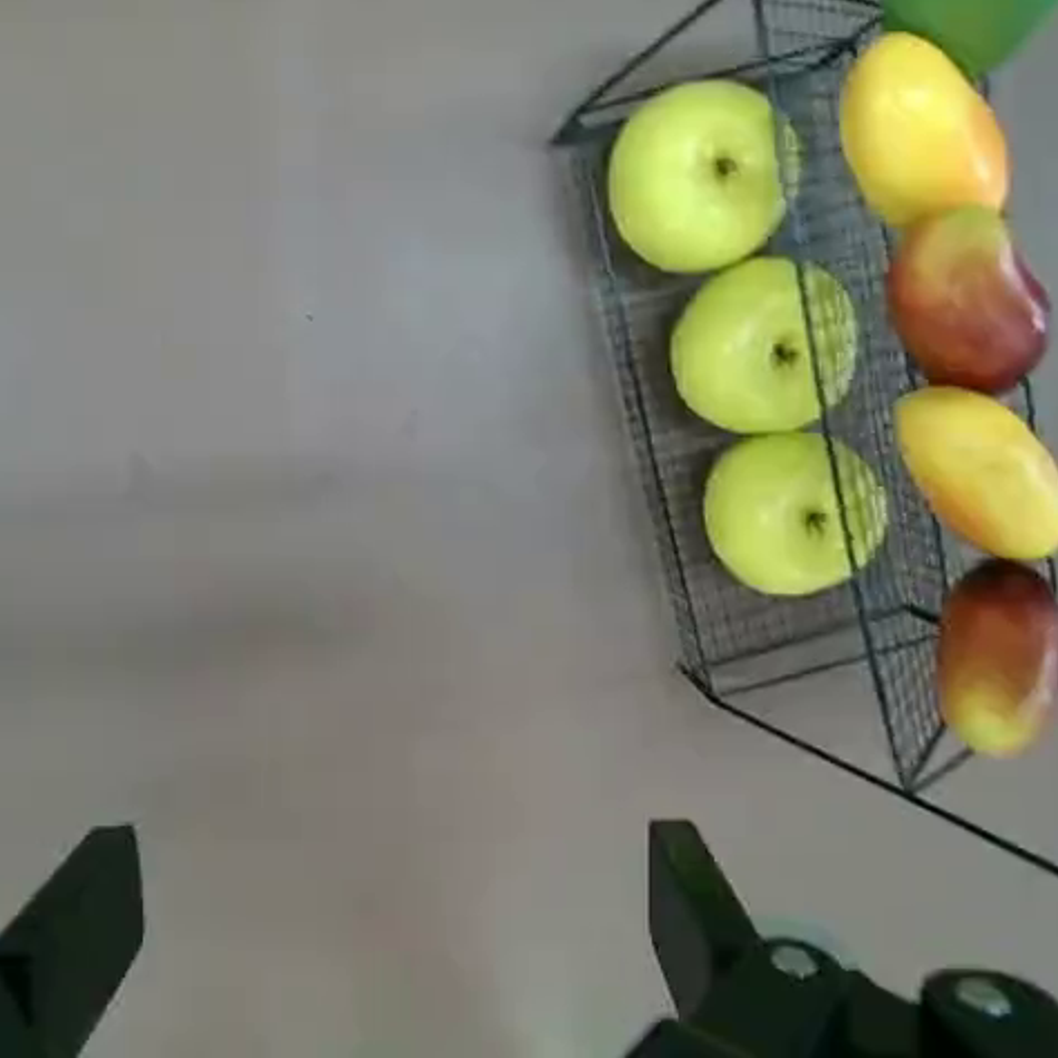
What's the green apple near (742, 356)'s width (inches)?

4.3

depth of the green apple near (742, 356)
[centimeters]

52.2

